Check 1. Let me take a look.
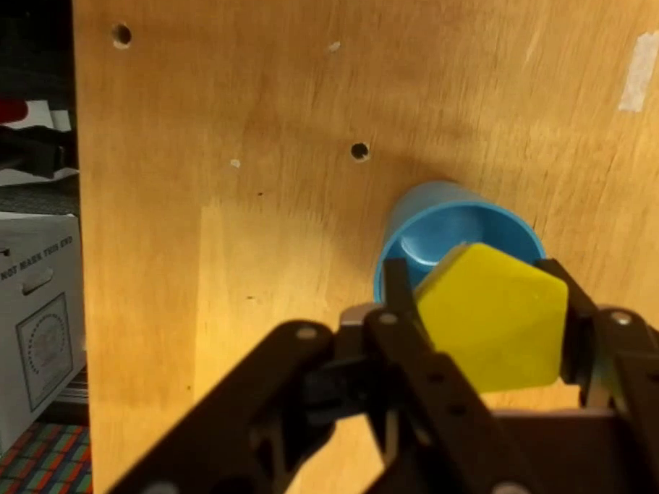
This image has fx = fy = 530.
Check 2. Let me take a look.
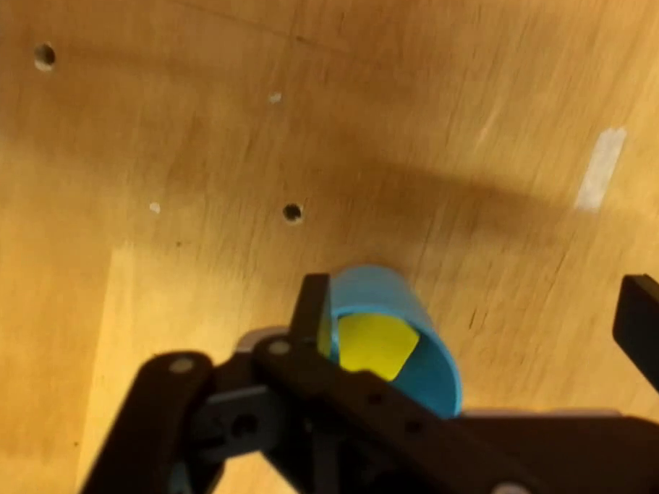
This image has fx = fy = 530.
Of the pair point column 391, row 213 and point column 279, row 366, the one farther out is point column 391, row 213.
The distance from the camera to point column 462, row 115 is 250 millimeters.
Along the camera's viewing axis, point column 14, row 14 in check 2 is 257 millimeters out.
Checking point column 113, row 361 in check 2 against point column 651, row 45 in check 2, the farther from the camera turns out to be point column 113, row 361 in check 2.
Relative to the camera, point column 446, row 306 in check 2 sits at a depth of 278 millimeters.
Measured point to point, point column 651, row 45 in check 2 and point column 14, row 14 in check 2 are 291 millimeters apart.
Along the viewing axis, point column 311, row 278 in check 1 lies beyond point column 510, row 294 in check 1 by 179 millimeters.
